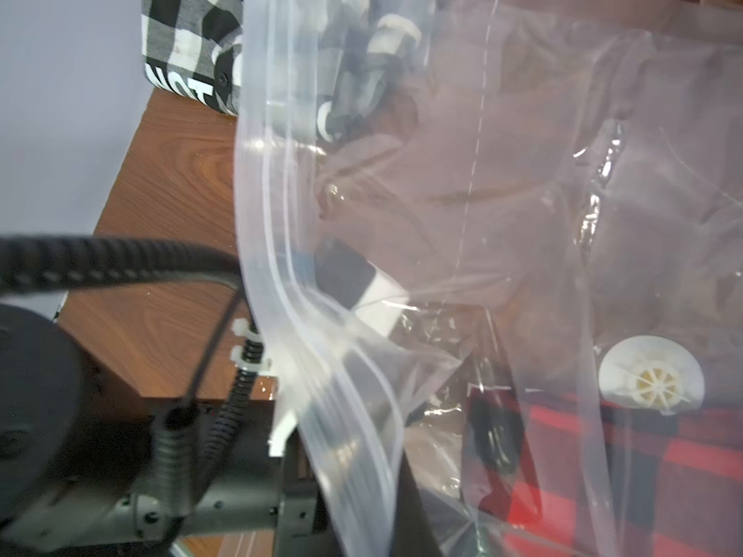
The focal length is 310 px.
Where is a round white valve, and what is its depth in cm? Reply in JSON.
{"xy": [651, 372], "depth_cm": 21.4}
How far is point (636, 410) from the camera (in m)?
0.211
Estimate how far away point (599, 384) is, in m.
0.221
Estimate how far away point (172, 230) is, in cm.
40.0
